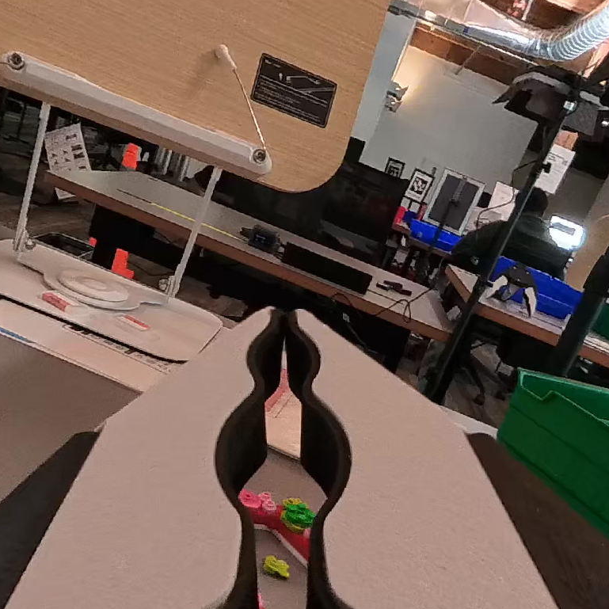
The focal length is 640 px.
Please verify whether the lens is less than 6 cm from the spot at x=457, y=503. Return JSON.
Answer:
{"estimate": false}
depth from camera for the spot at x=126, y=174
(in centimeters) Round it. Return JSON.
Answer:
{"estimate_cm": 228}
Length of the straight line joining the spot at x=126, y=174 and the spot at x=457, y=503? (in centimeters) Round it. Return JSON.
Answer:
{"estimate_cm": 234}
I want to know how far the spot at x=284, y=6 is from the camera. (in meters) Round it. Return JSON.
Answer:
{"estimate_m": 0.56}
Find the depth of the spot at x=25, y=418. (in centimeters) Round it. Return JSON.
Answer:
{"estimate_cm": 34}
